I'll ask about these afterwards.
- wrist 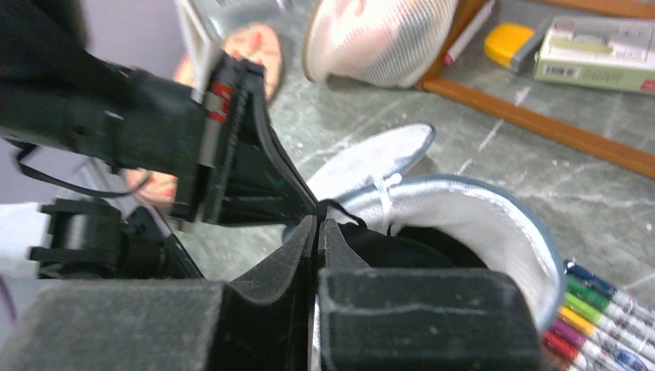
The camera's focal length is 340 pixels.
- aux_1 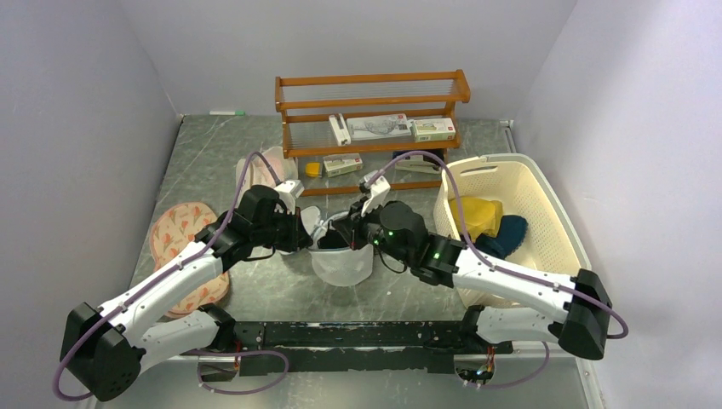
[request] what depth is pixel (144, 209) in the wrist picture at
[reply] Somewhere near 19.6 in.
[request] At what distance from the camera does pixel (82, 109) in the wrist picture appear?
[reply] Estimated at 6.6 in.
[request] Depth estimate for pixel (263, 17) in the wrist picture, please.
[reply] Roughly 24.0 in from the viewpoint.
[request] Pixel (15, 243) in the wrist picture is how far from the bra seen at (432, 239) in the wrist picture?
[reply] Best guess: 14.7 in.
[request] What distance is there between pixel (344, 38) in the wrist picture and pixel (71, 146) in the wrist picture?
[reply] My estimate is 10.6 in.
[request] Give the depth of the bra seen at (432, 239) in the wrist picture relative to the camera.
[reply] Looks like 11.0 in.
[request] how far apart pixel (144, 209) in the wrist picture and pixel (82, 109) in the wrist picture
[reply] 14.6 in
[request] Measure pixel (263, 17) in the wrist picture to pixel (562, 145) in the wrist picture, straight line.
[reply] Around 20.6 in.
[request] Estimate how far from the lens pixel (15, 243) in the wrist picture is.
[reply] About 11.9 in.
